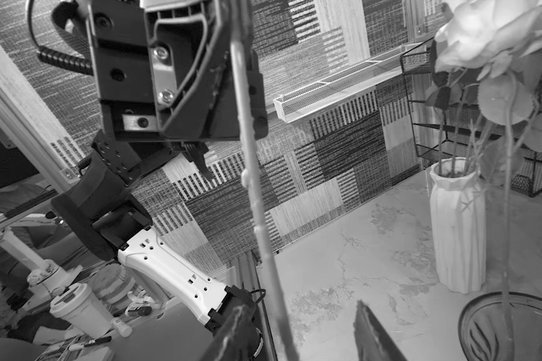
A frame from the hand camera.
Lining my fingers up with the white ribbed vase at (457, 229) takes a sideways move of 10in to the right.
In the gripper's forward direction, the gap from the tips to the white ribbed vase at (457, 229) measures 10in.
